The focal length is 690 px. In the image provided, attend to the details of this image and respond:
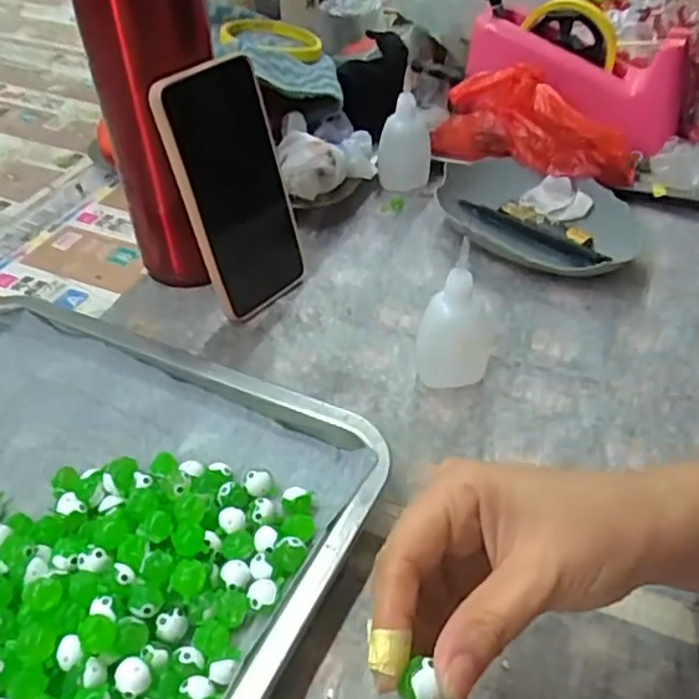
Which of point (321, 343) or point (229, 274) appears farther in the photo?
point (229, 274)

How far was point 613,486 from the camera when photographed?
258mm

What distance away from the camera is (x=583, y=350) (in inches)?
17.83

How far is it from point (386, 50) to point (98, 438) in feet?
1.429

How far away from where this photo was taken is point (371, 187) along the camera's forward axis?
1.930 ft

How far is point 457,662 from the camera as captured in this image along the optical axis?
212 millimetres

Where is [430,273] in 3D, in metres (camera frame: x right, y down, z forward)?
(0.061, -0.057, 0.516)

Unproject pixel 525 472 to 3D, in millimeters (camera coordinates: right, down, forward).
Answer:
(65, 45, 255)

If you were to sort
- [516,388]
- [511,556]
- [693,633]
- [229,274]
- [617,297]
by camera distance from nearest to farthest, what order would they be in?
[511,556] < [693,633] < [516,388] < [617,297] < [229,274]

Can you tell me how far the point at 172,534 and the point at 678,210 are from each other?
0.458 metres

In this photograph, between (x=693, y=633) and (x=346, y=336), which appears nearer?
(x=693, y=633)

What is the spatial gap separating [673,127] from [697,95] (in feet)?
0.107

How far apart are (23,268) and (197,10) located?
0.242 m

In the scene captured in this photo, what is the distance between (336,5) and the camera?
735 millimetres

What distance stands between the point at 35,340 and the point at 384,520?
270 millimetres

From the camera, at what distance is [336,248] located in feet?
1.794

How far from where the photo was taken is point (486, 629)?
219 mm

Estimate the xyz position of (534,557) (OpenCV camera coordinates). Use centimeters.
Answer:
(6.1, 6.9, 22.9)

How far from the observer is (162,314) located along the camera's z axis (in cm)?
49.4

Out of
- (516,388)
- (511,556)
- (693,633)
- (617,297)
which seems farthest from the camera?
(617,297)

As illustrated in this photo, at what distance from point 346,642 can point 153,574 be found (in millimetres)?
94

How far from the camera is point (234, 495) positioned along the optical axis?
36.1cm
